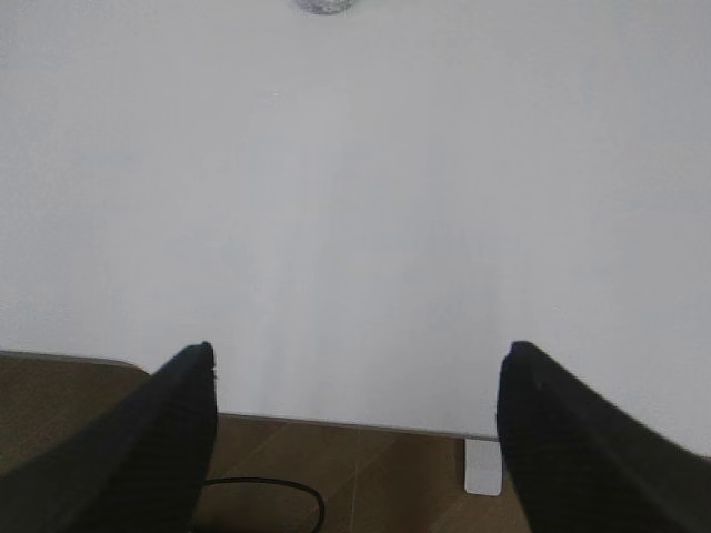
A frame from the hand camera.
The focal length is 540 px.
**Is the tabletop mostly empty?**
Yes, the tabletop is mostly empty.

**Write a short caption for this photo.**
Two dark gripper fingers hover over the edge of a plain white table above a brown floor.

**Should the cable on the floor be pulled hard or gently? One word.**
Gently

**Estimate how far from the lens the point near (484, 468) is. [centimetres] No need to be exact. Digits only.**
109

